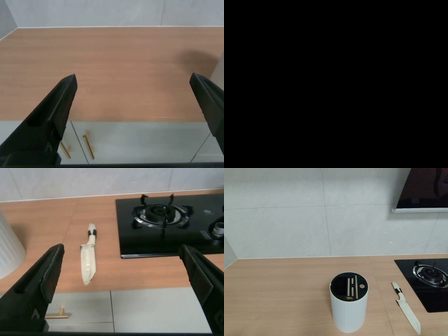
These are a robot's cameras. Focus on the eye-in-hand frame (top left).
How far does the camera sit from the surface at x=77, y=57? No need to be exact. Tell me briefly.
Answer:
That's 585 mm.
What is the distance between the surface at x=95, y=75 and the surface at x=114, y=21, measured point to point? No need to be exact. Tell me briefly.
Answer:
That's roughly 433 mm.
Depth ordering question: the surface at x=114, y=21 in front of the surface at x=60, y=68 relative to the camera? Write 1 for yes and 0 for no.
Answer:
0
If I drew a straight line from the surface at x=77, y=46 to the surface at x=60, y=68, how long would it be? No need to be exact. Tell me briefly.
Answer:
It comes to 168 mm.
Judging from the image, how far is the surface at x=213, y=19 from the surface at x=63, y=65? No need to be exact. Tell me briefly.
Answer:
Looks like 785 mm.
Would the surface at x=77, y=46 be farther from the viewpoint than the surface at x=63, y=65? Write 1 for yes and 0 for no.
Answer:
1
